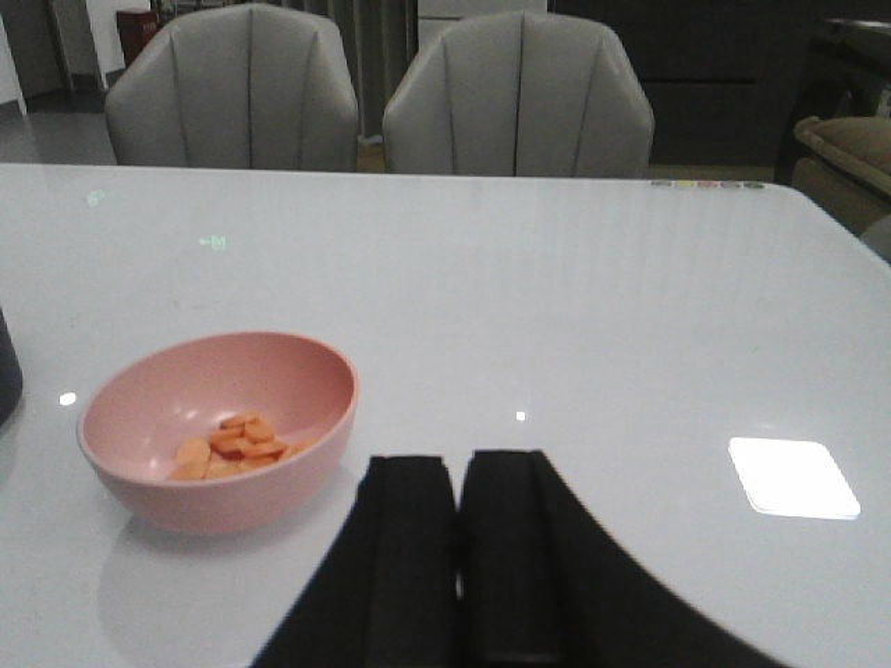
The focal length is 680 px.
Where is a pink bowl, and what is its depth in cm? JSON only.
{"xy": [174, 395], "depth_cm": 37.6}
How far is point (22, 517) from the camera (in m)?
0.359
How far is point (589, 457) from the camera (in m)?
0.389
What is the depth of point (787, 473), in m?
0.374
